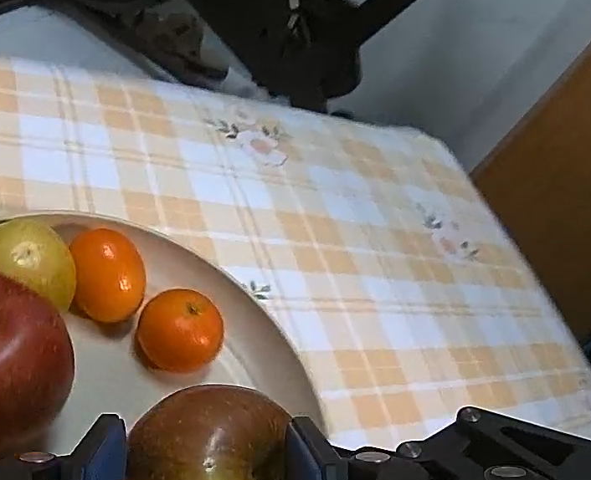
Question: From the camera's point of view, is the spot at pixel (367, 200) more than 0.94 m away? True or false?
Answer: false

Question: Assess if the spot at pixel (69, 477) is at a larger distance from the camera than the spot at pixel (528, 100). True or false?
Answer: false

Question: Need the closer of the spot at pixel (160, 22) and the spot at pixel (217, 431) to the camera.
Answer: the spot at pixel (217, 431)

